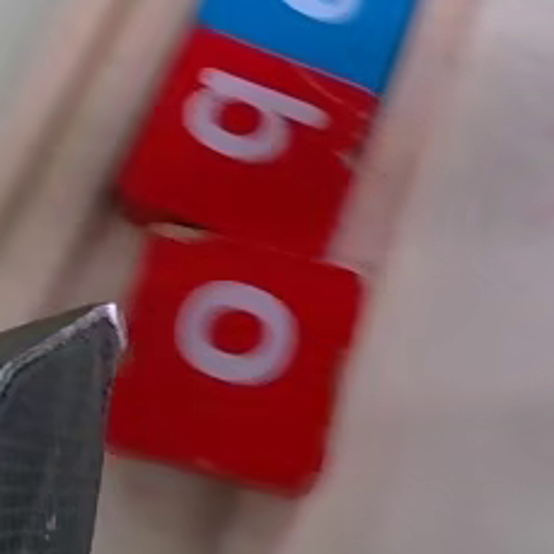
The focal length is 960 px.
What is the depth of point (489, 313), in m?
0.145
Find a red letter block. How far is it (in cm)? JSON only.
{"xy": [238, 327], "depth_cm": 13.0}
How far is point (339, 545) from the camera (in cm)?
12.7
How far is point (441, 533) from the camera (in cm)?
13.1
